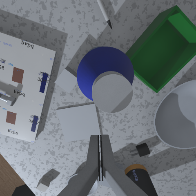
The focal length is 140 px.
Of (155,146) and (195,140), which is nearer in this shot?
(195,140)

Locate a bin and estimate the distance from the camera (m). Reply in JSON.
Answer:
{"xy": [165, 48], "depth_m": 0.291}

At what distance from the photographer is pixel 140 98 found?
1.081ft

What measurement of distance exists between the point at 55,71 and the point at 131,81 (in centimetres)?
19.8

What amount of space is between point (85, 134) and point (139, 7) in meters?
0.29

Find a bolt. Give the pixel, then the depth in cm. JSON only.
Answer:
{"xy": [3, 97], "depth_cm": 28.4}

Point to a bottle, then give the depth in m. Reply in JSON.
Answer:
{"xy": [108, 83], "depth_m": 0.101}

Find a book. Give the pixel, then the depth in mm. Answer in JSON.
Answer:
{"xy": [9, 78], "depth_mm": 284}

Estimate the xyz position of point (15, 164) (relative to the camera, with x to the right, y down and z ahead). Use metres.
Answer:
(-0.230, 0.186, 0.385)

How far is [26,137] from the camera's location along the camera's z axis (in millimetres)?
335

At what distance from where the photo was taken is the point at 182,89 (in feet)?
1.02

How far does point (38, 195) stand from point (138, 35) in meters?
0.52

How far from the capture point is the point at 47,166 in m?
0.39

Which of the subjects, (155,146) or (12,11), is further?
(155,146)

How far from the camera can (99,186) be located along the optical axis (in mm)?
422

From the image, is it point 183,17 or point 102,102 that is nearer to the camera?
point 102,102

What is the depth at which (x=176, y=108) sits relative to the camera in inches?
13.26

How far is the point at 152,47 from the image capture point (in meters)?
0.29

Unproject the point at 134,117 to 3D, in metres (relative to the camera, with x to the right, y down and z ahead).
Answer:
(0.088, 0.047, 0.346)

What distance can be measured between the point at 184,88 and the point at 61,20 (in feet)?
0.95

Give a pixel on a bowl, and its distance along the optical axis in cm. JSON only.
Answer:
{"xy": [191, 114], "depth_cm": 34.4}

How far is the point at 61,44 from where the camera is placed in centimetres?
28.3

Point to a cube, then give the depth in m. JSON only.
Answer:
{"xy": [67, 79], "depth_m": 0.273}
